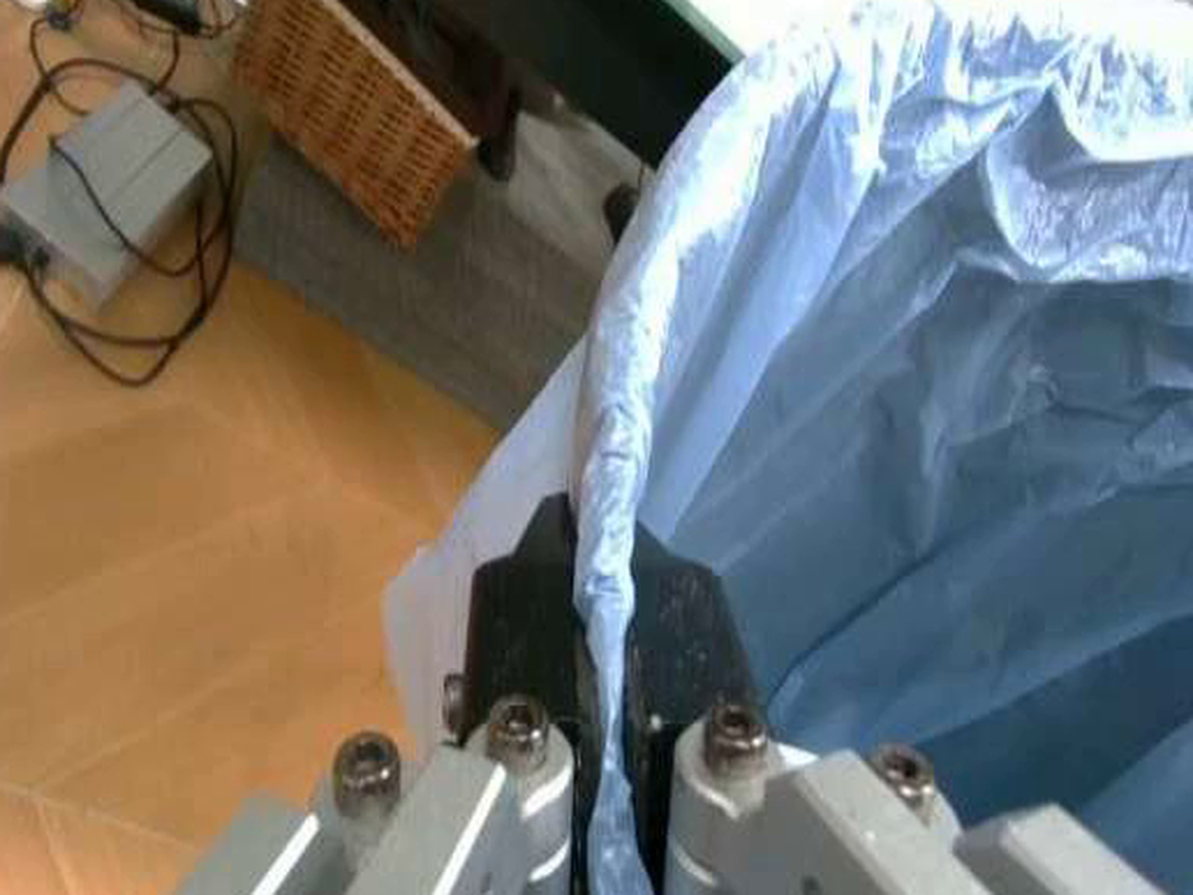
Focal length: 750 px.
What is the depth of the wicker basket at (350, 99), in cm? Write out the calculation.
Real size ≈ 16.8 cm
Edges: (301, 149), (392, 58)
Size in pixels = √((392 − 301)² + (149 − 58)²) = 129 px
Distance from the camera = focal length × real size ÷ size in pixels = 750 × 16.8 ÷ 129 = 97.7 cm
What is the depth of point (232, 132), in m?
1.090
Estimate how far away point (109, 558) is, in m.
0.805
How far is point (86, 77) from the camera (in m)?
1.012
